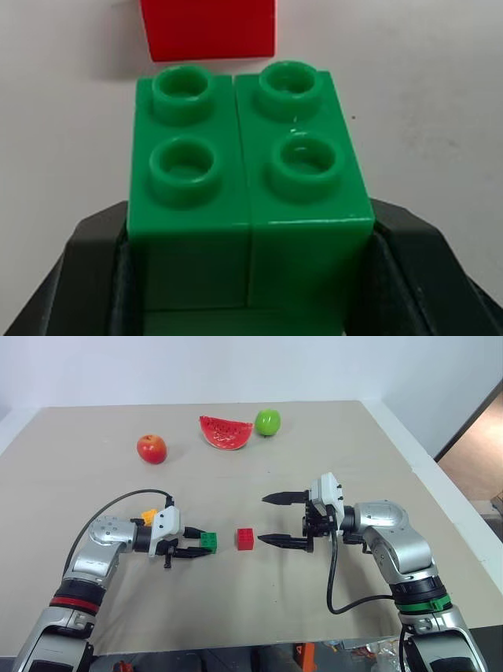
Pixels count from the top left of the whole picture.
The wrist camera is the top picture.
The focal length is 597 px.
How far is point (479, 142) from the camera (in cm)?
11.8
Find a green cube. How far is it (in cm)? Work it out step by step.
Location: (240, 204)
Edges: (128, 220), (371, 210)
Apparent size = sqrt((371 - 128)**2 + (220 - 210)**2) = 243 px
Actual size ~ 3.1 cm
Distance from the camera = focal length * actual size / apparent size = 597 * 3.1 / 243 = 7.6 cm
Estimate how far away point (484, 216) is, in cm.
10.7
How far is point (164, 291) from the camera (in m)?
0.084
